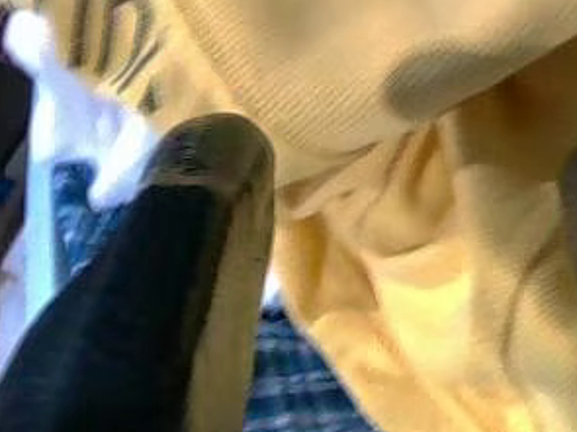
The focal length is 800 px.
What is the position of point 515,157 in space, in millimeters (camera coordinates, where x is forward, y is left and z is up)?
(131, -39, 10)

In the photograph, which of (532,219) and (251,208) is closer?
(251,208)

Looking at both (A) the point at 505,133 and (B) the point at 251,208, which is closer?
(B) the point at 251,208

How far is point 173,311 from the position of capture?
0.067 meters

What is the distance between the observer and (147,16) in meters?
0.180

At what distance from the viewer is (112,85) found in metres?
0.190

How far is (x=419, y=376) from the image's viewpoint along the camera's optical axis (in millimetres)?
172

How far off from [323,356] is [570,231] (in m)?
0.117

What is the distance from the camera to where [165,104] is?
0.168 metres

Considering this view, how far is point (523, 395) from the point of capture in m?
0.131

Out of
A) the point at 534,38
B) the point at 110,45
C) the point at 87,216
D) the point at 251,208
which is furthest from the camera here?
the point at 87,216

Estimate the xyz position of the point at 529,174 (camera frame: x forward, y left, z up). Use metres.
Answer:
(0.129, -0.040, 0.007)

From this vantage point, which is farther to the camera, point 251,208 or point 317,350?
point 317,350

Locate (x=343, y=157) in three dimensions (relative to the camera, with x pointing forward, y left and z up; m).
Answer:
(0.144, -0.010, 0.011)

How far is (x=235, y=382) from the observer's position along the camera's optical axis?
79mm

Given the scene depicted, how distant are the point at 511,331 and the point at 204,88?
0.228 ft

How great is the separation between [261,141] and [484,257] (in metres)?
0.043

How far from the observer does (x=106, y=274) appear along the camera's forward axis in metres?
0.072

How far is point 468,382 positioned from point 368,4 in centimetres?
7.4

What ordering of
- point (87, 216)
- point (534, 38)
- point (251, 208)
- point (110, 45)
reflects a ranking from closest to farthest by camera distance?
1. point (251, 208)
2. point (534, 38)
3. point (110, 45)
4. point (87, 216)

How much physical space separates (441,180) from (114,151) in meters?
0.106

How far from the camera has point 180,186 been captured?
81mm

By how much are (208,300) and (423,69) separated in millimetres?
68
